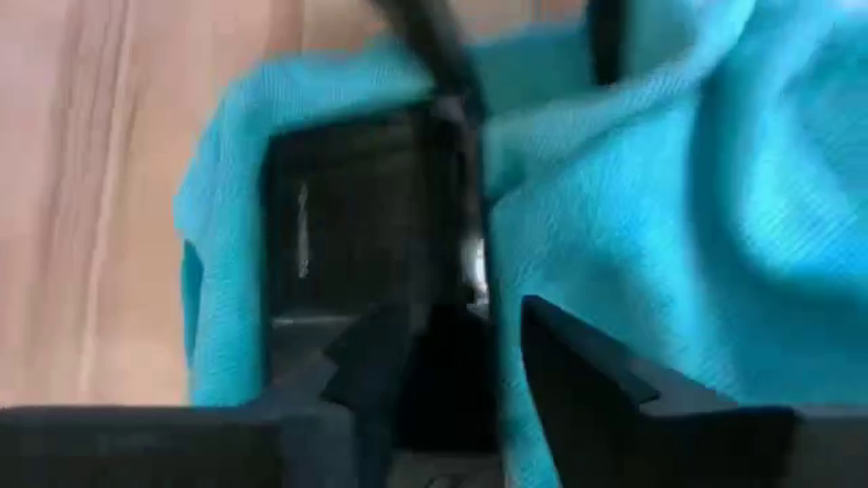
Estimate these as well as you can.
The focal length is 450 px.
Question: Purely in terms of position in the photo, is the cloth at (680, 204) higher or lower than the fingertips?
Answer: Higher

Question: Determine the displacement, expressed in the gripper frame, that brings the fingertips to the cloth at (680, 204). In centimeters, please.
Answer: 5.5 cm to the right / 2.5 cm up / 1.8 cm forward

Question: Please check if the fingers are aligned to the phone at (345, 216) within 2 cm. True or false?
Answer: False

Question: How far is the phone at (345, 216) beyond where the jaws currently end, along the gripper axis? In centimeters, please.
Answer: 2.8 cm

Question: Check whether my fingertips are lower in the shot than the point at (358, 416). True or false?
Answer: False

